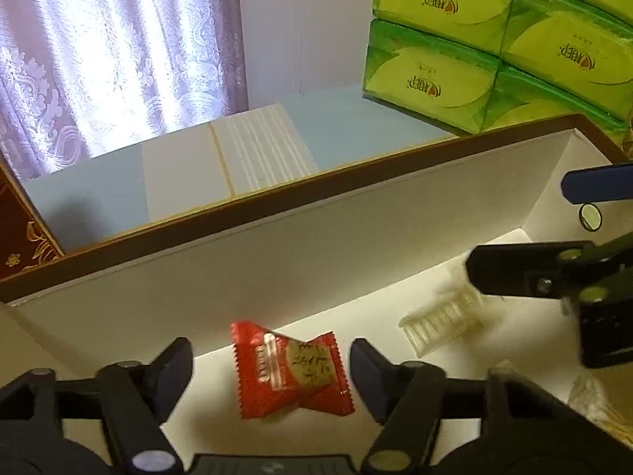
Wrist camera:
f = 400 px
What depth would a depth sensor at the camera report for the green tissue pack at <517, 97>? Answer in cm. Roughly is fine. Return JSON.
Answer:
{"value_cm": 29}
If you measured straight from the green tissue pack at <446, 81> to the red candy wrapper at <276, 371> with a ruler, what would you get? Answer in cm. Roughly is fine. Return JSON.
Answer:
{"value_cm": 30}
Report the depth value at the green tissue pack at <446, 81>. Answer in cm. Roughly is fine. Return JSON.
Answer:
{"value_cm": 33}
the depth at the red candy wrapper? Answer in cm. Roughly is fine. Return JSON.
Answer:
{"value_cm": 19}
